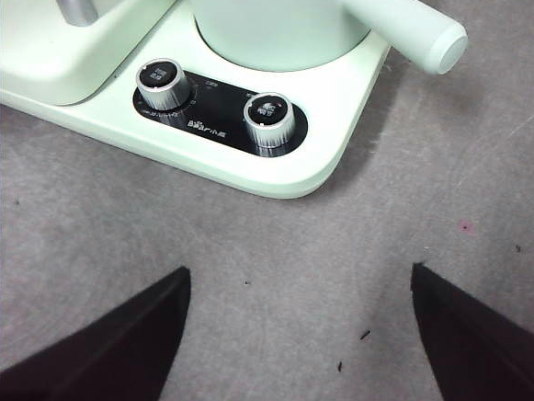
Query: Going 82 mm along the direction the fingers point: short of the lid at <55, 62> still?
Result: yes
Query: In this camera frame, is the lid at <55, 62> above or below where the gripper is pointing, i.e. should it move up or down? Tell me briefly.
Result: Looks like up.
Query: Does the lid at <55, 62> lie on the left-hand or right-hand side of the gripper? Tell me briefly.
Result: Left, I think.
